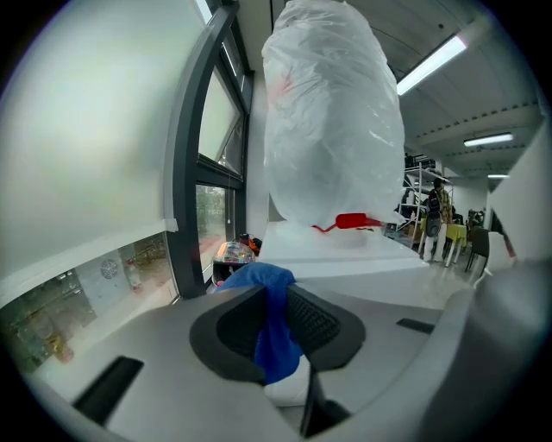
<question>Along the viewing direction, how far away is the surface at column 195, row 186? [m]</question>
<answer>around 0.487 m</answer>
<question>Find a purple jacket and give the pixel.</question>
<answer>The camera can't see the purple jacket from here.</answer>
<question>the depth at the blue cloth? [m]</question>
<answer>around 0.097 m</answer>
